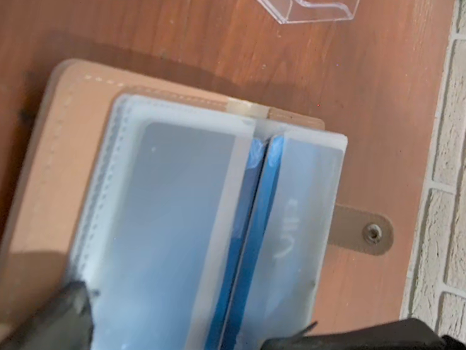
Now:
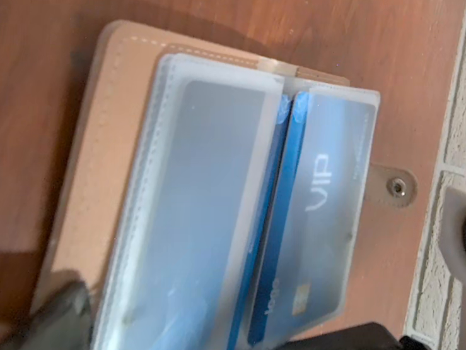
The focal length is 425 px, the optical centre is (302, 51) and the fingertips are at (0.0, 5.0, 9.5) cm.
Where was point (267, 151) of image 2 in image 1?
[236, 196]
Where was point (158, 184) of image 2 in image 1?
[110, 231]
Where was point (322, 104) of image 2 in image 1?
[294, 149]
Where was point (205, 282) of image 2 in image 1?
[165, 335]
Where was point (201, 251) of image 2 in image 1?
[160, 300]
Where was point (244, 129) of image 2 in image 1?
[212, 172]
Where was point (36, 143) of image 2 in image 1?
out of view
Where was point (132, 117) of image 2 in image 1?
[83, 158]
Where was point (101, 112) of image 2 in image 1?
[49, 152]
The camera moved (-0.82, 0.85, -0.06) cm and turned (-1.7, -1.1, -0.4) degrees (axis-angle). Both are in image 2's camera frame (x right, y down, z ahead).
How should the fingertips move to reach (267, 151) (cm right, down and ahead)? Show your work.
In image 1: (236, 196)
Lens distortion: small, but non-square pixels can throw off triangulation
Estimated depth ~ 14.4 cm
Right of the camera ~ -1.2 cm
Down from the camera ~ 3.2 cm
Offset = (right, down, depth) - fingertips = (-1.2, 3.2, 14.4) - (0.0, 5.0, 9.5) = (-1.2, -1.8, 4.9) cm
If I closed now, would that point be between the fingertips? no
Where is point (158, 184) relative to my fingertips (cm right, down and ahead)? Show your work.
In image 1: (110, 231)
Lens distortion: small
Corrected for the turn = (110, 231) rotated by (1.7, 1.1, 0.4) degrees = (121, 214)
Shift in x = 121 - 158 = -37 px
Pixels from centre = 121 - 302 = -181 px
Depth = (focal length * move right - pixels from centre * move ahead) / shift = (425 * (-0.82) - (-181) * (-0.06)) / (-37) = (-348.5 - 10.86) / (-37) = -359.36 / (-37) = 9.7 cm
Right of the camera ~ -3.3 cm
Down from the camera ~ 2.8 cm
Offset = (right, down, depth) - fingertips = (-3.3, 2.8, 9.7) - (0.0, 5.0, 9.5) = (-3.3, -2.2, 0.2) cm
If I closed now, would that point be between the fingertips? no
